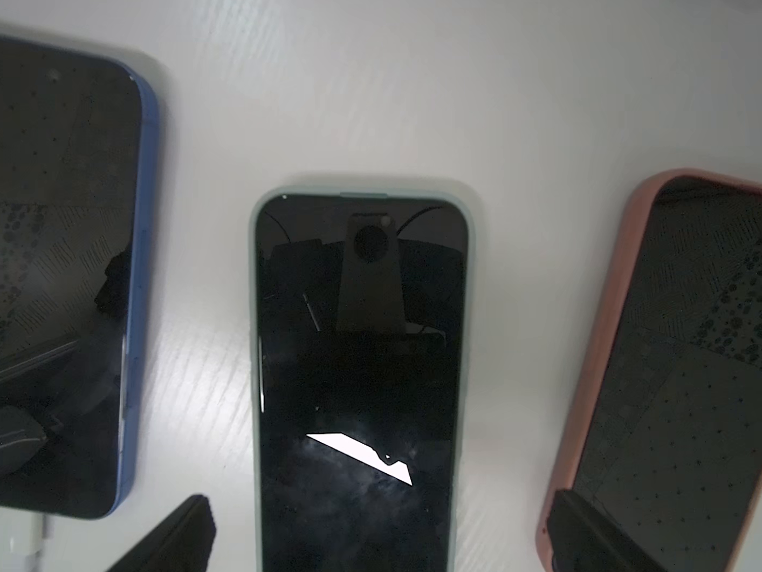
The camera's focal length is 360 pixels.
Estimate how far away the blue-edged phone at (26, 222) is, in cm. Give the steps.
True span ≈ 14.7 cm
Opposite edges: (11, 508), (36, 42)
Span in pixels = √((36 - 11)² + (508 - 42)²) = 467 px
Depth = focal length · true span / span in pixels = 360 · 14.7 / 467 = 11.3 cm
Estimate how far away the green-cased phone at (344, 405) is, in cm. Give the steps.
True span ≈ 7.2 cm
Opposite edges: (254, 401), (458, 411)
Span in pixels = √((458 - 254)² + (411 - 401)²) = 204 px
Depth = focal length · true span / span in pixels = 360 · 7.2 / 204 = 12.7 cm
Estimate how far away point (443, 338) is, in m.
0.13
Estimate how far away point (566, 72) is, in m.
0.13
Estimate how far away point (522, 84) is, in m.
0.13
